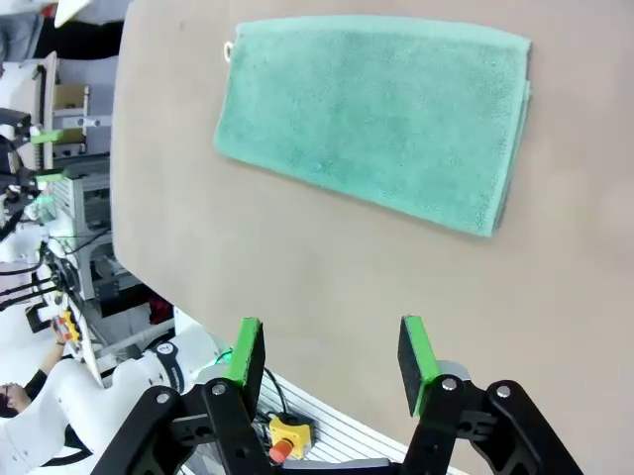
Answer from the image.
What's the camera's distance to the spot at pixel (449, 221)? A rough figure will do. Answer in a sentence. Along the camera's viewing axis, the spot at pixel (449, 221) is 0.31 metres out.
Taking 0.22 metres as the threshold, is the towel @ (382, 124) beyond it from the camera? Yes.
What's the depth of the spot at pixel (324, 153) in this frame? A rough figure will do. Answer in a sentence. From the lens, the spot at pixel (324, 153) is about 0.38 metres away.
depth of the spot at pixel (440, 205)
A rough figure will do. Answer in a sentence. The image puts the spot at pixel (440, 205) at a depth of 0.32 metres.
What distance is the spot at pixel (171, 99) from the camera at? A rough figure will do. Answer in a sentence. The image puts the spot at pixel (171, 99) at a depth of 0.52 metres.
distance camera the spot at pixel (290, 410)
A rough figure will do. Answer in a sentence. The spot at pixel (290, 410) has a depth from the camera of 0.72 metres.
